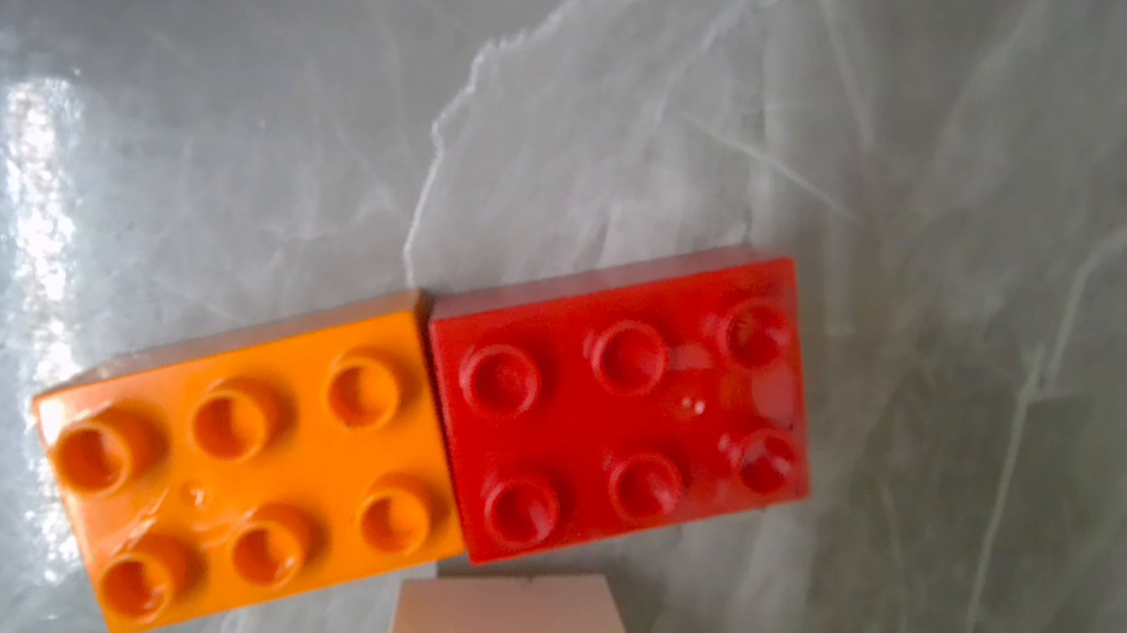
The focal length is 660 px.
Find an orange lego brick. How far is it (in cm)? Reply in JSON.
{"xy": [244, 454], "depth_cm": 8.1}
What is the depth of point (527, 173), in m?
0.100
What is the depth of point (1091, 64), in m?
0.105
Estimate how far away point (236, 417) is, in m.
0.082
